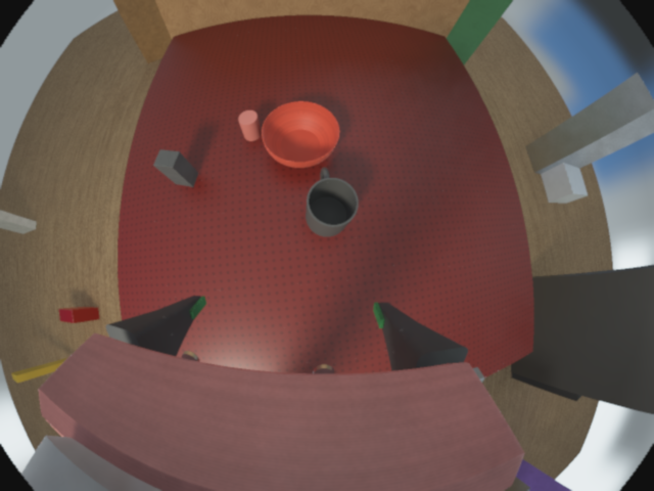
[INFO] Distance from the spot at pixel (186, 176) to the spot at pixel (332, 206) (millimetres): 305 mm
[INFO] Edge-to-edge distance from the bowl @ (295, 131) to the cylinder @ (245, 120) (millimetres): 19 mm
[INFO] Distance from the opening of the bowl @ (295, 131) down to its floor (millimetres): 60 mm
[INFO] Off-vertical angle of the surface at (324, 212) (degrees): 90 deg
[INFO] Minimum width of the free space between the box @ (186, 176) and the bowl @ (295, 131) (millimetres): 156 mm
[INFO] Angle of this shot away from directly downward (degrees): 10 deg
